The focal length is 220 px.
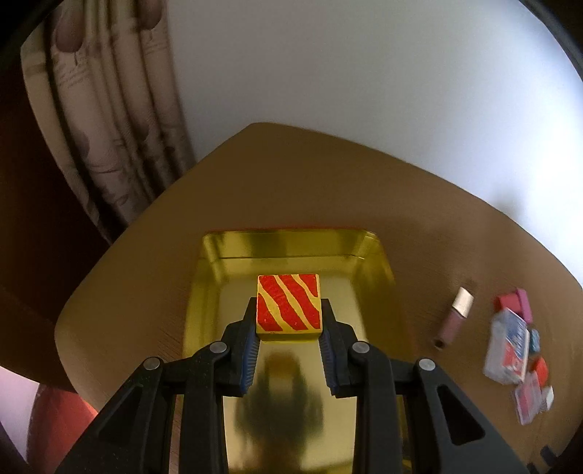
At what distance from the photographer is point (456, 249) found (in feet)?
0.902

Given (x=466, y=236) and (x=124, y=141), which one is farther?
(x=124, y=141)

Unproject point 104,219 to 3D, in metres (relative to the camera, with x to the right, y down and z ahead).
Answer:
(-0.505, -0.079, 0.452)

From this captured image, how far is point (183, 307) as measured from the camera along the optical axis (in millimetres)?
224

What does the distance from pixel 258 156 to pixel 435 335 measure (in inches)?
15.90

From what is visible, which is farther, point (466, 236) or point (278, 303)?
point (466, 236)

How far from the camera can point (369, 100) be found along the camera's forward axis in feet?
1.219

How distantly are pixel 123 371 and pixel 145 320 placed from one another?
7.0cm

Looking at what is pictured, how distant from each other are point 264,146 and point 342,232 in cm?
29.2

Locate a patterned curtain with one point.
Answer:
(109, 127)

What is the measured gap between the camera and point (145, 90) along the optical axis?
42.5cm

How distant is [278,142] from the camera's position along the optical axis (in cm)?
43.2

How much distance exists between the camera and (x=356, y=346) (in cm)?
7.7

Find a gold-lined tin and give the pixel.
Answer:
[379, 263]

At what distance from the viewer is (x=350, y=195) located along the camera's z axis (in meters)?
0.336

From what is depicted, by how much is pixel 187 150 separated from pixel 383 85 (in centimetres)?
66.1

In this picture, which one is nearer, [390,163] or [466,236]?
[466,236]

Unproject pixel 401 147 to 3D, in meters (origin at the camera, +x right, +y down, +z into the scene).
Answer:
(0.242, -0.222, 0.414)

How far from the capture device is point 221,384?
65 mm
